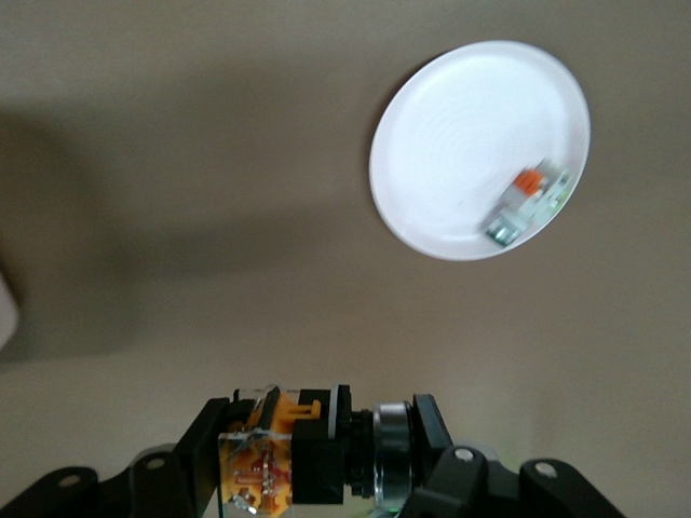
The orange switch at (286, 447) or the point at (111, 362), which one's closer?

Closer: the orange switch at (286, 447)

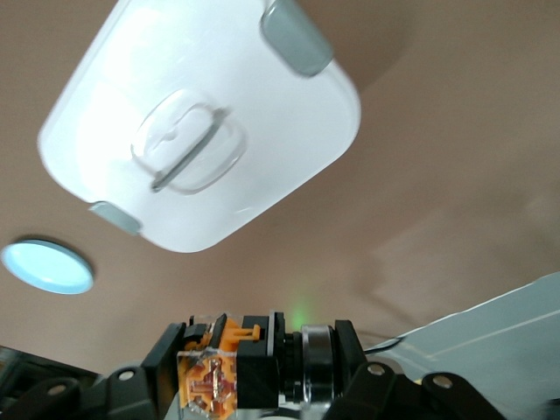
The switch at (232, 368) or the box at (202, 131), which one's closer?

Closer: the switch

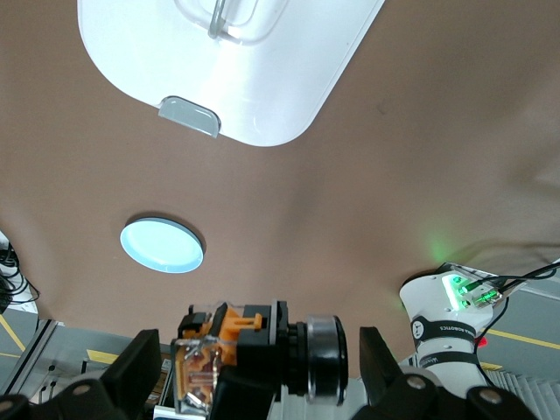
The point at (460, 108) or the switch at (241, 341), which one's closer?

Closer: the switch at (241, 341)

